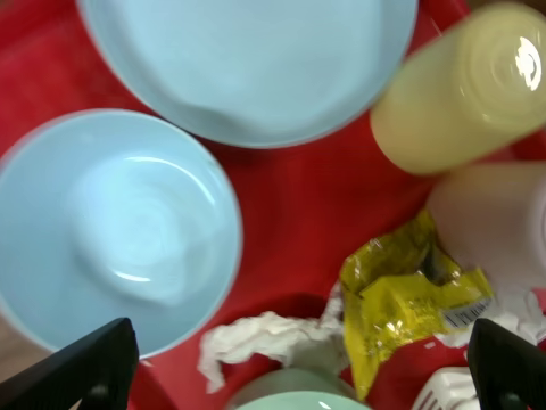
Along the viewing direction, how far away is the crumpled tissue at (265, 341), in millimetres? 208 mm
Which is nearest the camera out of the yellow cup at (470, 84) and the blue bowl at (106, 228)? the yellow cup
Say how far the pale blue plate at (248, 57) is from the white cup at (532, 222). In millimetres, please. 174 mm
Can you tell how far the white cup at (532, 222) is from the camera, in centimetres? 14.5 cm
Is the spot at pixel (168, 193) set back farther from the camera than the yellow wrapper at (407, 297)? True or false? true
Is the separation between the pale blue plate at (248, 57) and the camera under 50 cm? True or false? true
